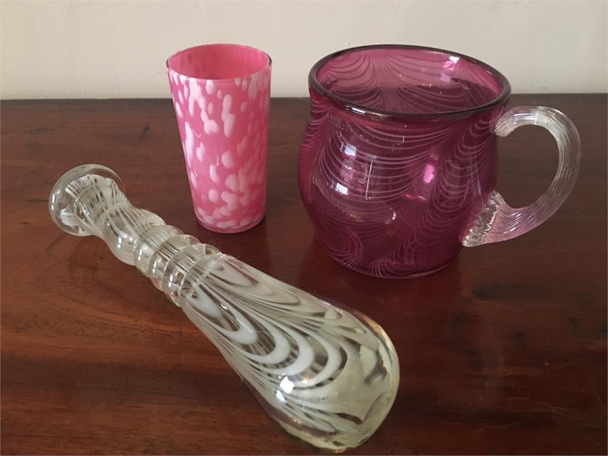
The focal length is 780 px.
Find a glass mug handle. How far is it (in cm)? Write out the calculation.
Position in the image: (552, 198)
Endpoints: (495, 241), (563, 114)
Apparent size = √((563 - 495)² + (241 - 114)²) = 144 px
Real size ≈ 7.0 cm
Distance from the camera = focal length · real size / apparent size = 780 · 7.0 / 144 = 37.9 cm
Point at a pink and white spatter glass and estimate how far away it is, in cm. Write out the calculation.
Position in the image: (223, 130)
Endpoints: (215, 44), (232, 232)
Apparent size = √((232 - 215)² + (232 - 44)²) = 189 px
Real size ≈ 10.1 cm
Distance from the camera = focal length · real size / apparent size = 780 · 10.1 / 189 = 41.7 cm
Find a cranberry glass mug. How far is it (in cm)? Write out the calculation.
Position in the image: (416, 158)
Endpoints: (300, 150), (576, 168)
Apparent size = √((576 - 300)² + (168 - 150)²) = 277 px
Real size ≈ 13.4 cm
Distance from the camera = focal length · real size / apparent size = 780 · 13.4 / 277 = 37.7 cm
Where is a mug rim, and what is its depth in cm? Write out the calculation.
Position in the image: (405, 115)
Endpoints: (308, 82), (509, 90)
Apparent size = √((509 - 308)² + (90 - 82)²) = 201 px
Real size ≈ 9.2 cm
Distance from the camera = focal length · real size / apparent size = 780 · 9.2 / 201 = 35.7 cm
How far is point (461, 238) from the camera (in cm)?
39.5
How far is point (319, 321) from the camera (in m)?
0.342
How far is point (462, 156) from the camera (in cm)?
36.5
